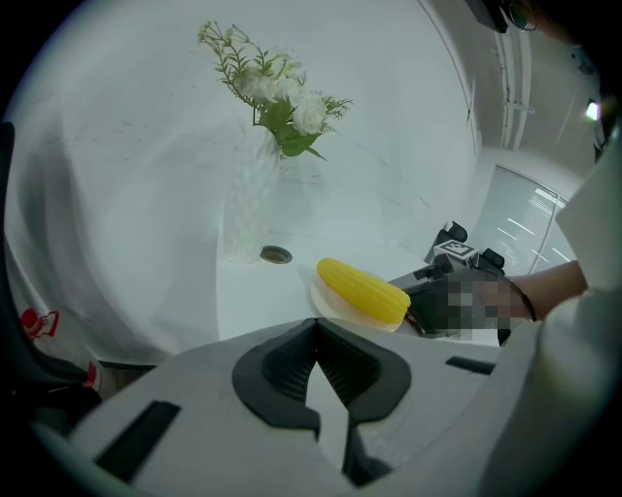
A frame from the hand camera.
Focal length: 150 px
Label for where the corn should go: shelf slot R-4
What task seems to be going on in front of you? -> Someone seems to be using a hand-held gripper to handle an item of food on a plate.
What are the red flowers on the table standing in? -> The flowers are white, and they're in a vase.
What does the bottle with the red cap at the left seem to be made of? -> It seems to be made of clear plastic.
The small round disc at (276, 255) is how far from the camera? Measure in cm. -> About 29.1 cm from the camera.
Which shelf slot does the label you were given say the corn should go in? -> The label says the corn should go in shelf slot R-4.
